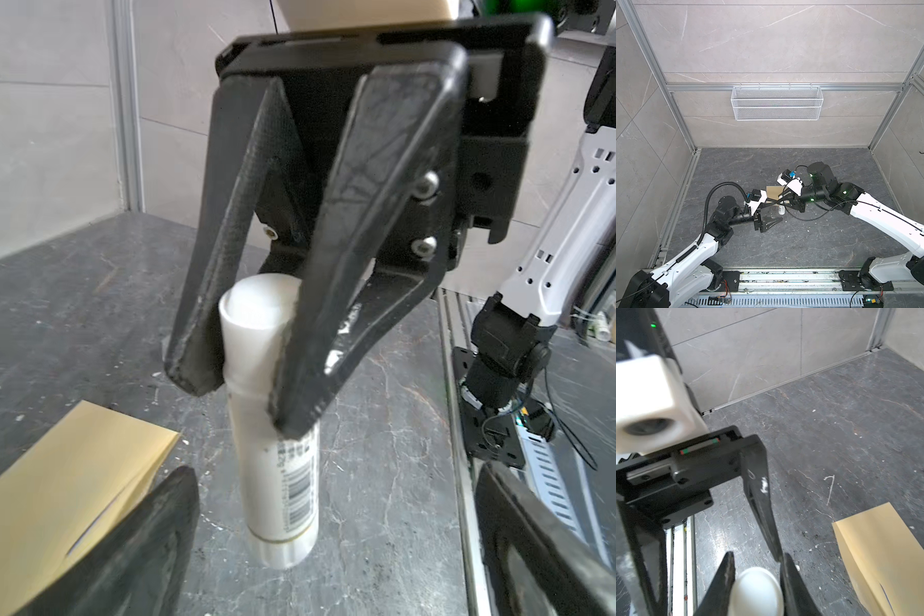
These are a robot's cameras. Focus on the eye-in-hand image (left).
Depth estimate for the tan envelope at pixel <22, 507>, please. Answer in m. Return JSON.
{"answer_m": 0.304}
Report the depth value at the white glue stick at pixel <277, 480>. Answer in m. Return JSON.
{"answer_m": 0.096}
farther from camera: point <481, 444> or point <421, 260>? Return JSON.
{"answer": "point <481, 444>"}
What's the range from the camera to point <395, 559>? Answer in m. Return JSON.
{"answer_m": 0.306}
